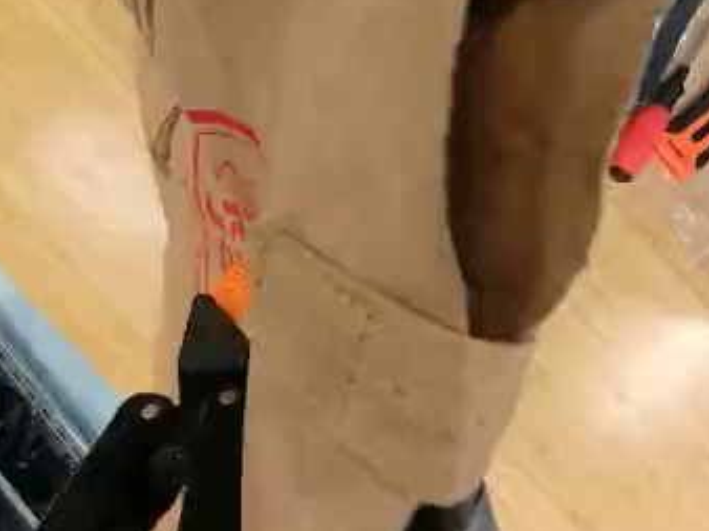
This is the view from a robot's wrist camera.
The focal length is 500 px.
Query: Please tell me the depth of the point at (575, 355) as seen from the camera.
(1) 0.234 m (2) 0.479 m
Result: (2) 0.479 m
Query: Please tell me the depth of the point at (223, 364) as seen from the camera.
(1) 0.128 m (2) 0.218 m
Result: (1) 0.128 m
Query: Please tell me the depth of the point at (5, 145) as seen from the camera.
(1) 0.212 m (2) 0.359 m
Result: (2) 0.359 m
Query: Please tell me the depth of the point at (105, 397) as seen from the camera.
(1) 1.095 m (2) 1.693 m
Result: (1) 1.095 m
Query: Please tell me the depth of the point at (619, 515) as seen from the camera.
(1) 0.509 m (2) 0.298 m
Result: (1) 0.509 m
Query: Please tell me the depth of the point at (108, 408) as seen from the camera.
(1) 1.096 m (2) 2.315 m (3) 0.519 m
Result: (1) 1.096 m
